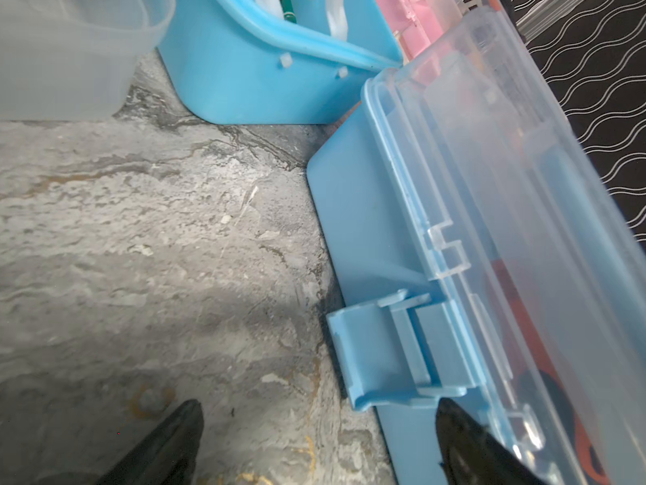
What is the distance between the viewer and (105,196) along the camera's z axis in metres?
0.116

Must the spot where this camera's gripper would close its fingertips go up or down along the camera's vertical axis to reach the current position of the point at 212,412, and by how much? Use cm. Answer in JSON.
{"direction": "down", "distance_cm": 2.1}

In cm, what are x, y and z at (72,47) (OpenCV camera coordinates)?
(-8.5, -6.2, 8.8)

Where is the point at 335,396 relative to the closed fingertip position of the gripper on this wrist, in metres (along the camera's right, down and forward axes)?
(0.008, 0.036, 0.062)

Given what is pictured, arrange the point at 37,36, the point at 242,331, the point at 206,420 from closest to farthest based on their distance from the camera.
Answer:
the point at 37,36
the point at 206,420
the point at 242,331

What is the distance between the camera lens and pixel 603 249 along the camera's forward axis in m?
0.100

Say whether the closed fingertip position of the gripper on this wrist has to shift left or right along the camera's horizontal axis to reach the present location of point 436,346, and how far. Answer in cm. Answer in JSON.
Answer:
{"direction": "right", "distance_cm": 5.2}

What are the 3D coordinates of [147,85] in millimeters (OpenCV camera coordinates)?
(-95, -80, 143)

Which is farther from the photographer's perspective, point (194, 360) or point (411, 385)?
point (411, 385)

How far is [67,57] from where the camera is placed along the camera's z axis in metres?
0.090

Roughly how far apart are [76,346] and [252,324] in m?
0.068

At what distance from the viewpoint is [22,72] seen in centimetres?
8.8

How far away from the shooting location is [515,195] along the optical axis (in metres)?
0.115

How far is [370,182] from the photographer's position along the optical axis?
0.163 meters

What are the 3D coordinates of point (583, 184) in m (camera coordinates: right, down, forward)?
(0.098, -0.020, 0.102)

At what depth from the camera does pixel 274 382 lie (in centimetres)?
14.0

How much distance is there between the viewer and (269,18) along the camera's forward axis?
0.110 meters

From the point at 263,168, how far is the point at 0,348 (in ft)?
0.438

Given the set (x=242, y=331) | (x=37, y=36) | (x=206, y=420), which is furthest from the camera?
(x=242, y=331)

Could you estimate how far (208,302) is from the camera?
0.131m

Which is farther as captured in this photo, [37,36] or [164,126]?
[164,126]

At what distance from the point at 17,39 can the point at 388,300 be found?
16.5 centimetres

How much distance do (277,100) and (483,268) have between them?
0.468 feet

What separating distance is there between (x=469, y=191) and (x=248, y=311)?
0.122m

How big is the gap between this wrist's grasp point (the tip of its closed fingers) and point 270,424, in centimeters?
5.4

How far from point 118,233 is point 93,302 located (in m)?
0.027

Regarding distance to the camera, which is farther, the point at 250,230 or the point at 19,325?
the point at 250,230
